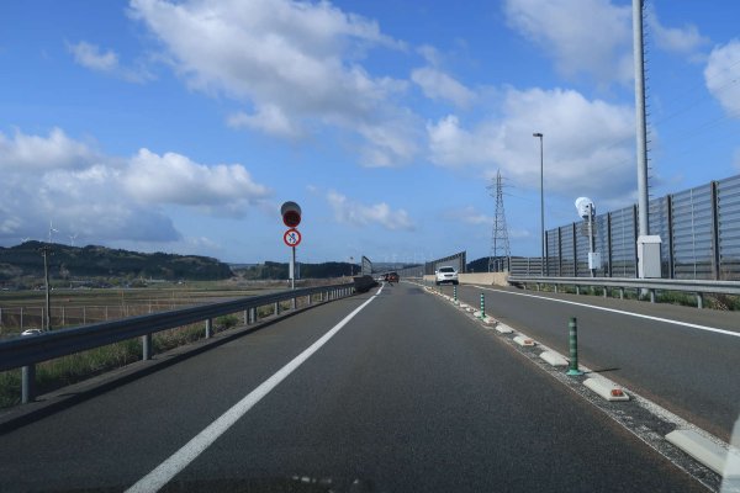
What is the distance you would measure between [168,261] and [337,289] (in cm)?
956

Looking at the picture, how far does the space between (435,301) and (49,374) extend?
25.0m

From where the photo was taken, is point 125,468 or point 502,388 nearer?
point 125,468

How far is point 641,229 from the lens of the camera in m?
31.5

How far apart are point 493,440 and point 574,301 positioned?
1014 inches

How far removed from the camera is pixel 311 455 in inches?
255

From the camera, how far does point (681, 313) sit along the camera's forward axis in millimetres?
22438

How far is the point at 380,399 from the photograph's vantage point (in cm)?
902

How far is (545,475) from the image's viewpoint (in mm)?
5766

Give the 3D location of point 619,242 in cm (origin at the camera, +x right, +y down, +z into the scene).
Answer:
(1322, -23, 3859)

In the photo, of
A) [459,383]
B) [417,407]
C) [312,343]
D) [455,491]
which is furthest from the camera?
[312,343]

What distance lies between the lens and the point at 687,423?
7496 millimetres

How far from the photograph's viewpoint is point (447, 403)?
8719mm

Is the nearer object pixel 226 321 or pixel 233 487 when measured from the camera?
pixel 233 487

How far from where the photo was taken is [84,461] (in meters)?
6.44

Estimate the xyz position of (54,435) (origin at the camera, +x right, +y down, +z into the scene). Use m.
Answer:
(-3.23, 1.94, 7.47)

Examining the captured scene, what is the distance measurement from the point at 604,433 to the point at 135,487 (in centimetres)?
440

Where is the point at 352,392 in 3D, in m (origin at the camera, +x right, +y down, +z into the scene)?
(-0.24, 1.92, 9.59)

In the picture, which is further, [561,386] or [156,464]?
[561,386]

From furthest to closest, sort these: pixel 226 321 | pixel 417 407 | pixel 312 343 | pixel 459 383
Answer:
pixel 226 321 > pixel 312 343 > pixel 459 383 > pixel 417 407

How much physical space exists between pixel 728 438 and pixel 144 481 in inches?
206

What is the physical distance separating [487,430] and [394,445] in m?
1.10

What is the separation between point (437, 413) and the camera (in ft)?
26.8
